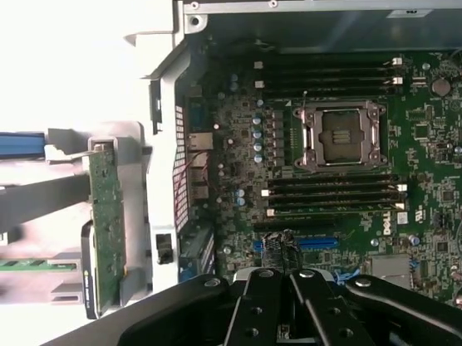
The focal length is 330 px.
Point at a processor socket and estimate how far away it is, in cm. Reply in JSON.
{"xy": [341, 130], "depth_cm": 35.8}
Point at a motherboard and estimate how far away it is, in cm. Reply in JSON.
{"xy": [336, 150], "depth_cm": 35.8}
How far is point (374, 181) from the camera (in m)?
0.361
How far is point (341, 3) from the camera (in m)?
0.209
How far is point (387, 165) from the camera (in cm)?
36.4
